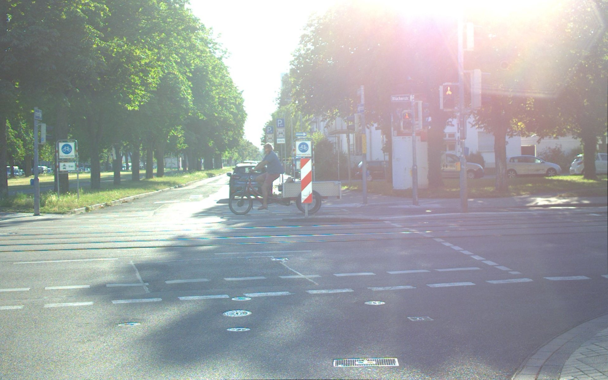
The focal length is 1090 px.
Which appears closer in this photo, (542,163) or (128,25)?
(128,25)

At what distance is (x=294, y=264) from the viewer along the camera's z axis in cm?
1487

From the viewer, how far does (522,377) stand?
768 cm

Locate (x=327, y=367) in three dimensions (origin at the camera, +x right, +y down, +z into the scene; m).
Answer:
(0.19, 1.34, 8.05)

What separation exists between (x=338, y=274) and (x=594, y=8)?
22.1 m

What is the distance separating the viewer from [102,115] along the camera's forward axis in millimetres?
60290

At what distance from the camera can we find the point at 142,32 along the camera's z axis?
45153 millimetres

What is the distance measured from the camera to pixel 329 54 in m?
54.7

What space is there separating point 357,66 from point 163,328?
1432 inches

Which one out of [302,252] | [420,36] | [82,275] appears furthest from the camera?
[420,36]

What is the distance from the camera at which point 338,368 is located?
8.00 metres

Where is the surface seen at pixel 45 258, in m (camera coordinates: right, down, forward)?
(-3.82, 1.08, 16.13)

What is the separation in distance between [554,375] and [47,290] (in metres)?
6.93

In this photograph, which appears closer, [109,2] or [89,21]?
[89,21]

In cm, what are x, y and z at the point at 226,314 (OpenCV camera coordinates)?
(-74, 125, 1059)

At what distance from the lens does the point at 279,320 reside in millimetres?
10238

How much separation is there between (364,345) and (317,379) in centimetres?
135

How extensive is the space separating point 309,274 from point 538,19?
20.0m

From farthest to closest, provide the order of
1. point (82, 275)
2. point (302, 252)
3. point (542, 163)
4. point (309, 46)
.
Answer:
point (542, 163), point (309, 46), point (302, 252), point (82, 275)

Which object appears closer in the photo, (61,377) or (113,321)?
(61,377)

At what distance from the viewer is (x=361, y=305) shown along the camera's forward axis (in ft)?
36.6

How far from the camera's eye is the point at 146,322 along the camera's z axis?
10331 mm

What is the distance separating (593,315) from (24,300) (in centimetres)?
604
